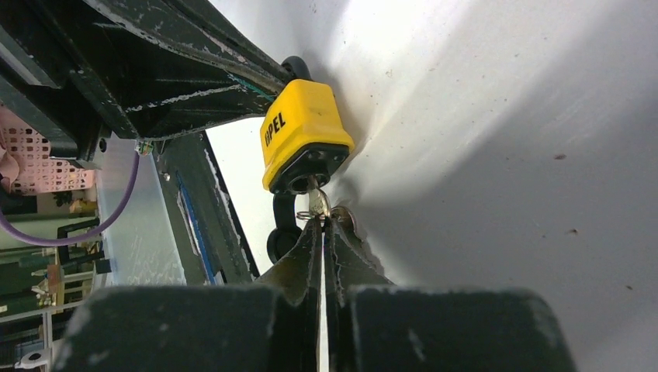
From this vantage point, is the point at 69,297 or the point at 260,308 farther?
the point at 69,297

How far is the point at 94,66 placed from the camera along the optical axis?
0.371 ft

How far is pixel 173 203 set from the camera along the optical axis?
13.29 inches

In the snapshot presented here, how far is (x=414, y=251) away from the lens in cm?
12.8

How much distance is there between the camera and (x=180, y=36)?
11.6cm

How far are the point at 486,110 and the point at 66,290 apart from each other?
4.867 meters

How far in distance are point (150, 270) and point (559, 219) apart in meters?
0.445

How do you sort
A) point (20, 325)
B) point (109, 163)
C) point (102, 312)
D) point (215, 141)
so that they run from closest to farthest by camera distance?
point (102, 312) → point (215, 141) → point (109, 163) → point (20, 325)

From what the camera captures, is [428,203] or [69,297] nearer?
[428,203]

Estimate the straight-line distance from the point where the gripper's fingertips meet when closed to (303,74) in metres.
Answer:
0.074

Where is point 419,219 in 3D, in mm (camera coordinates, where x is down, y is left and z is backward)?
(12, -35, -126)

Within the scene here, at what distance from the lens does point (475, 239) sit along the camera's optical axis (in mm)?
110

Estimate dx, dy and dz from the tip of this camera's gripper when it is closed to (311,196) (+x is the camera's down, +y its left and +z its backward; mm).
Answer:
(-13, 5, -2)

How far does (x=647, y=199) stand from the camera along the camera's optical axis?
3.10 inches

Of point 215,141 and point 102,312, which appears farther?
point 215,141

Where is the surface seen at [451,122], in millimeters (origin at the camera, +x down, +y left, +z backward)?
(-23, -43, -116)

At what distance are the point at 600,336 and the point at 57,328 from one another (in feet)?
12.894

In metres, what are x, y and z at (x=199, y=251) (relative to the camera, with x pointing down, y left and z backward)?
(0.055, 0.109, -0.285)

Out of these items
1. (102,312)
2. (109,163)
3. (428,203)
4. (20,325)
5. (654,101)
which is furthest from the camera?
(20,325)

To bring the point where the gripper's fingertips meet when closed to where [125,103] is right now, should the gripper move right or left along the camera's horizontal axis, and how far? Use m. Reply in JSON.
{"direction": "left", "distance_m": 0.080}

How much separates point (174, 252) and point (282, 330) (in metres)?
0.340

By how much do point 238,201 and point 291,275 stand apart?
0.545 feet

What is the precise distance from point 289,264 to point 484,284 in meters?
0.064

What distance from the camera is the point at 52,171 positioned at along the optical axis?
2.376ft

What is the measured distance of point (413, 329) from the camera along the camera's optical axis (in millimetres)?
32

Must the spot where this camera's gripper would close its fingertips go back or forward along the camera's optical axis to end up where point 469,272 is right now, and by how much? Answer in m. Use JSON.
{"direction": "back", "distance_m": 0.038}

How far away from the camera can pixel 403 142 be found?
0.131 m
